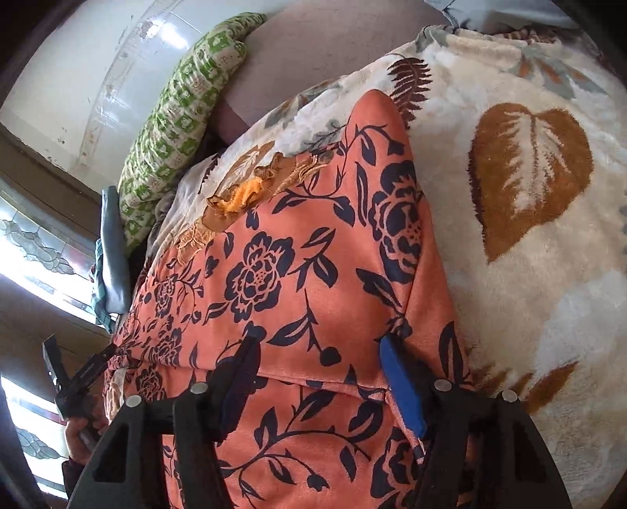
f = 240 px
Give an estimate of the distance between the pillow at pixel column 176, row 133 and the spot at column 249, row 264. Answer in centimetres. Reply in plain English. The spot at column 249, row 264 lies at a distance from the pillow at pixel column 176, row 133 of about 38.4 cm.
Of the spot at column 306, row 242 and the pillow at pixel column 176, row 133, which sits deeper in the scene? Reply in plain English. In this photo, of the spot at column 306, row 242 and the pillow at pixel column 176, row 133, the more distant one is the pillow at pixel column 176, row 133.
Looking at this photo, is the spot at column 164, row 386 farther from the camera than the spot at column 296, row 379? Yes or no? Yes.
For this image, determine the depth of the spot at column 410, row 139. Answer in centimetres. Reply in plain English. The z-distance from the camera to the spot at column 410, row 139 is 16.8 cm.
Need depth of the spot at column 506, row 311 from the camera. Answer in centimetres. Reply in plain English. Looking through the camera, the spot at column 506, row 311 is about 8.9 cm away.
